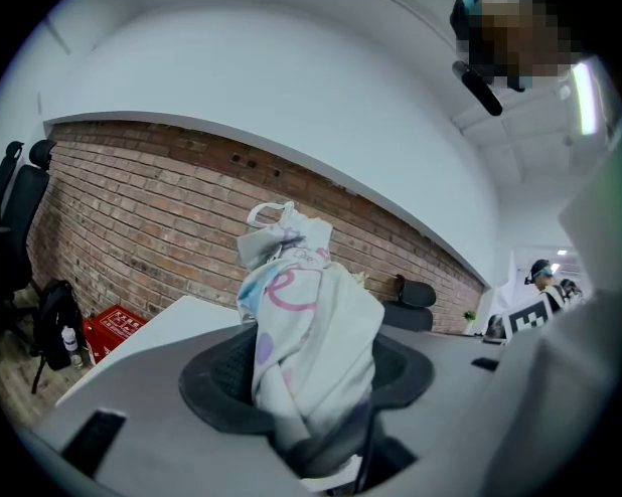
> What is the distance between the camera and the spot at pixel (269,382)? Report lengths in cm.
6.7
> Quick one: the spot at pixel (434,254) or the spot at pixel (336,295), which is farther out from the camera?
spot at pixel (434,254)
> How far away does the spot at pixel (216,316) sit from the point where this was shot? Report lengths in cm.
49.2
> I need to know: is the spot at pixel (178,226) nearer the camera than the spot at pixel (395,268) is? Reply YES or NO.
YES
